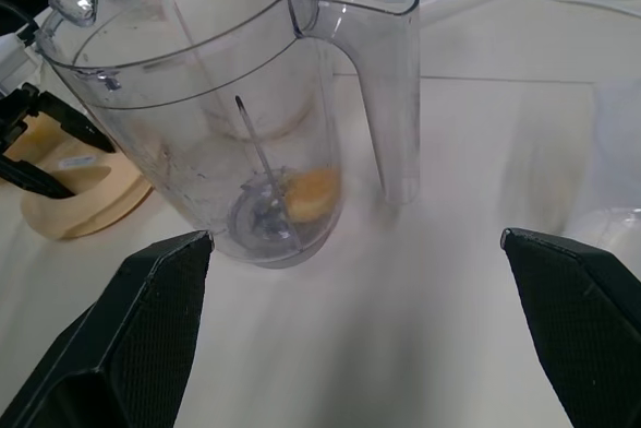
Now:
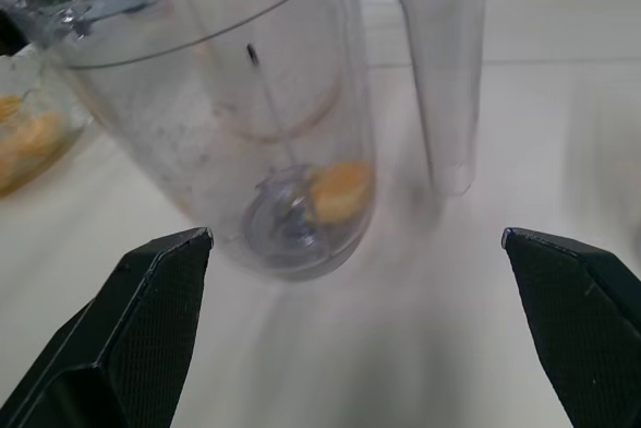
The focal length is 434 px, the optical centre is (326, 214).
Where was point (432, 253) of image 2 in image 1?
[389, 248]
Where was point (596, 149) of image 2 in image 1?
[531, 160]
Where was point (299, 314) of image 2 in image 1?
[276, 298]
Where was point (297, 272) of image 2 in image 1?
[275, 262]
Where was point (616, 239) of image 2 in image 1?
hidden
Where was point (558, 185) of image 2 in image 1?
[497, 191]
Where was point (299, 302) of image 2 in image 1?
[276, 288]
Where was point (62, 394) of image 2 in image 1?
on the gripper
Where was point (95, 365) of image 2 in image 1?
on the gripper
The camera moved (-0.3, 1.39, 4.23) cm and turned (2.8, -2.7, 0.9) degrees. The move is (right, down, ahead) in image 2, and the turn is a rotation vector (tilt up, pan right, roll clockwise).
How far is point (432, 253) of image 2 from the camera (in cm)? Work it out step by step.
In image 1: (389, 248)
Lens distortion: small
Corrected for the turn = (389, 248) rotated by (-2.8, 2.7, -0.9) degrees = (411, 269)
Disparity in x = 411 - 432 = -21 px
Pixels from centre = 411 - 326 = 85 px
Depth = (focal length * move right - pixels from centre * move ahead) / disparity = (434 * (-0.3) - 85 * 4.23) / (-21) = (-130.2 - 359.55) / (-21) = -489.75 / (-21) = 23.3 cm
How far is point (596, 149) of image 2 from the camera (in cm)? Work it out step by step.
In image 1: (531, 160)
Lens distortion: small
Corrected for the turn = (531, 160) rotated by (-2.8, 2.7, -0.9) degrees = (555, 177)
Disparity in x = 555 - 596 = -41 px
Pixels from centre = 555 - 326 = 229 px
Depth = (focal length * move right - pixels from centre * move ahead) / disparity = (434 * (-0.3) - 229 * 4.23) / (-41) = (-130.2 - 968.67) / (-41) = -1098.87 / (-41) = 26.8 cm
